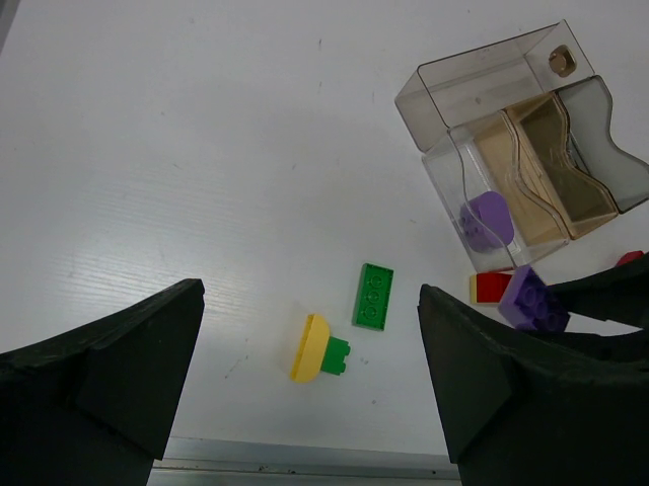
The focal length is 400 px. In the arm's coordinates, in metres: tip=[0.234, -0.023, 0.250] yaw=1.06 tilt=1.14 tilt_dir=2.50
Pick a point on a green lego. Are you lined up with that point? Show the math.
Green lego: pixel (372, 298)
Where the gripper would land, going straight down: (251, 322)
Gap right in the image ≈ 0.121 m
Gap up in the image ≈ 0.026 m
Image right, in the arm's axes = (cos(yaw), sin(yaw)) = (cos(1.06), sin(1.06)) = (0.489, 0.872)
Image up, in the arm's axes = (-sin(yaw), cos(yaw)) = (-0.872, 0.489)
Move = gap right × image right + gap up × image up = 0.121 × (0.489, 0.872) + 0.026 × (-0.872, 0.489) = (0.036, 0.118) m
New position = tip + move = (0.234, -0.023) + (0.036, 0.118) = (0.270, 0.095) m
Length of the move = √(0.036² + 0.118²) = 0.123 m
Lined up (within 0.02 m)? 0.123 ≥ 0.02, so no
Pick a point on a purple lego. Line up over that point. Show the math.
Purple lego: pixel (490, 208)
Where the gripper would land, going straight down: (251, 322)
Gap right in the image ≈ 0.243 m
Gap up in the image ≈ 0.123 m
Image right, in the arm's axes = (cos(yaw), sin(yaw)) = (cos(1.06), sin(1.06)) = (0.489, 0.872)
Image up, in the arm's axes = (-sin(yaw), cos(yaw)) = (-0.872, 0.489)
Move = gap right × image right + gap up × image up = 0.243 × (0.489, 0.872) + 0.123 × (-0.872, 0.489) = (0.012, 0.272) m
New position = tip + move = (0.234, -0.023) + (0.012, 0.272) = (0.246, 0.249) m
Length of the move = √(0.012² + 0.272²) = 0.272 m
Lined up before moving (within 0.02 m)? 0.272 ≥ 0.02, so no
